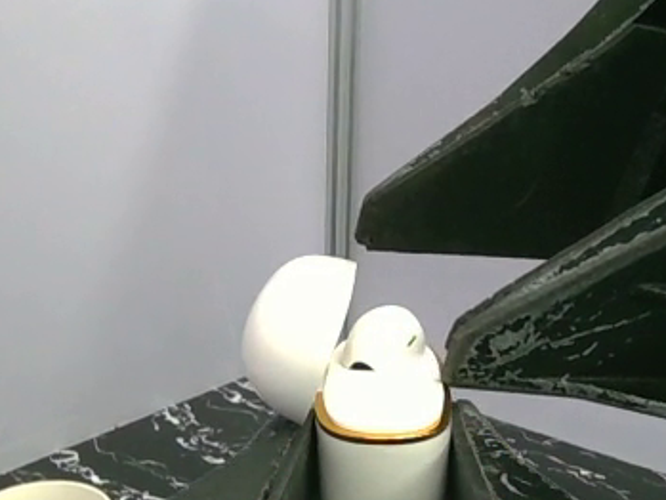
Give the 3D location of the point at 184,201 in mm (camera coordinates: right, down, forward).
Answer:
(-166, -53, 863)

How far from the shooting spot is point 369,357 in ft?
0.414

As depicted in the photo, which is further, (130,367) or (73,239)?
(130,367)

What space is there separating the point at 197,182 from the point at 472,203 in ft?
2.386

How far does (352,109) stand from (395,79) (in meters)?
0.078

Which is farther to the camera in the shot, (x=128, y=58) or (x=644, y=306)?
(x=128, y=58)

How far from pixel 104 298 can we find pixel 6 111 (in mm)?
211

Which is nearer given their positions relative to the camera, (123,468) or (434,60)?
(123,468)

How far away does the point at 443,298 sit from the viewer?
0.972m

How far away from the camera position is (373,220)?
168 mm

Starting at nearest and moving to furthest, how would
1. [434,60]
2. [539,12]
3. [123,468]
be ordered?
[123,468], [539,12], [434,60]

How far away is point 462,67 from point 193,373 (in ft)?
1.621

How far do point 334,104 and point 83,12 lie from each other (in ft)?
1.209

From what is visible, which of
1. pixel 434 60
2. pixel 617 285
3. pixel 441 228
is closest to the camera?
pixel 617 285

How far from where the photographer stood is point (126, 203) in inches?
31.71

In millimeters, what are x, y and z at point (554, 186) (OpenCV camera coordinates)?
(52, -15, 174)

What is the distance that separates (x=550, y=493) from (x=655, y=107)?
112 millimetres

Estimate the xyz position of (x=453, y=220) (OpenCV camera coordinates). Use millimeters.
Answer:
(28, -7, 173)

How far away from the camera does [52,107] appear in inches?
28.57

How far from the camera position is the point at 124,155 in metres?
0.794

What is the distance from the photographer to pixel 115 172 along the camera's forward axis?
0.789 m

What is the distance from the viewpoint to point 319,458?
0.390ft

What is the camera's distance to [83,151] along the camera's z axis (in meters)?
0.757
